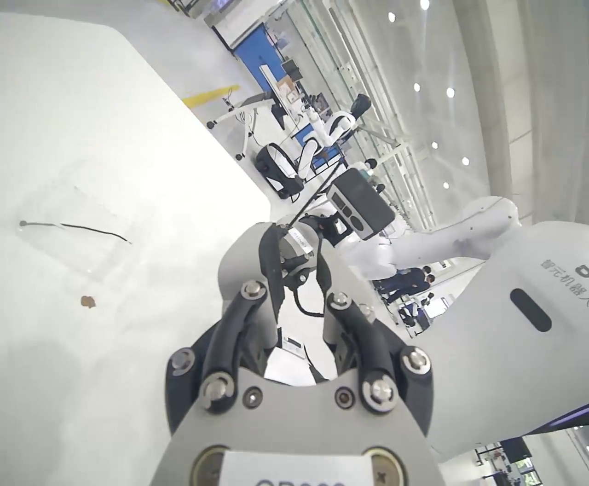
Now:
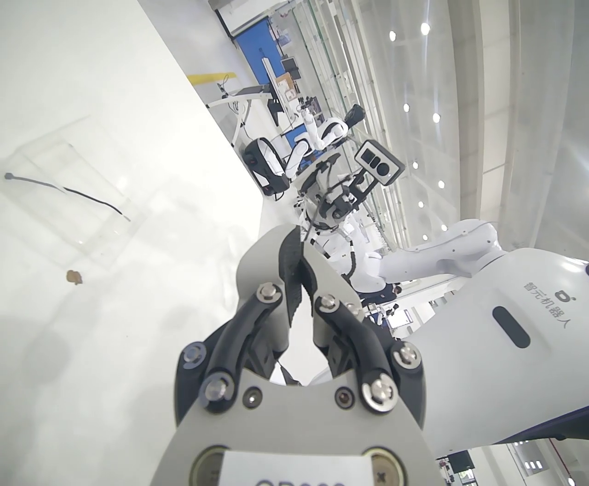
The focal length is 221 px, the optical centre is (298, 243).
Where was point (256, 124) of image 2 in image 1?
[265, 130]
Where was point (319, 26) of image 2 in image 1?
[315, 22]
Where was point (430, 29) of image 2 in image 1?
[430, 3]
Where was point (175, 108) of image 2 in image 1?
[173, 134]
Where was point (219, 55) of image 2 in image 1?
[222, 70]
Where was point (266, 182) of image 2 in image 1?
[280, 186]
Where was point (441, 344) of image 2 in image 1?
[460, 333]
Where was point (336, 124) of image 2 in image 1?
[342, 117]
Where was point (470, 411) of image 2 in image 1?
[495, 403]
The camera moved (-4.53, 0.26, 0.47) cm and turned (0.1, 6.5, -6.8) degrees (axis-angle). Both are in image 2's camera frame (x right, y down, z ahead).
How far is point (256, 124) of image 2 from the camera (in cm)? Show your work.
Match in image 1: (265, 130)
Lens distortion: small
Without the rotation = (265, 130) rotated by (-0.1, -6.5, 6.8) degrees = (253, 124)
Shift in x = 253 - 256 = -3 px, too small to triangulate
Estimated depth: about 368.5 cm
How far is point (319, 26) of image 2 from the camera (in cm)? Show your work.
Match in image 1: (315, 22)
Lens distortion: too large to triangulate
Estimated depth: about 453.5 cm
